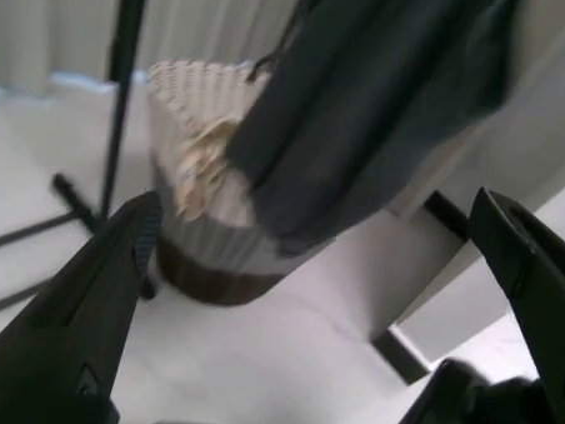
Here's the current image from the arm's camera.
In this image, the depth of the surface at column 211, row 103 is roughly 90.6 centimeters.
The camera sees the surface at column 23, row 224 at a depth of 93.7 centimeters.
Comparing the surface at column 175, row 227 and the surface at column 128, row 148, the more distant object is the surface at column 128, row 148.
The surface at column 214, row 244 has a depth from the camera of 81.5 centimeters.
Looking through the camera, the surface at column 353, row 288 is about 121.5 centimeters away.
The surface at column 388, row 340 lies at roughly 106.1 centimeters from the camera.
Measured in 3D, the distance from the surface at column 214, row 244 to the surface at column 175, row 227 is 8.6 centimeters.
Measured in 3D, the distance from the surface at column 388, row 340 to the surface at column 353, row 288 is 20.0 centimeters.
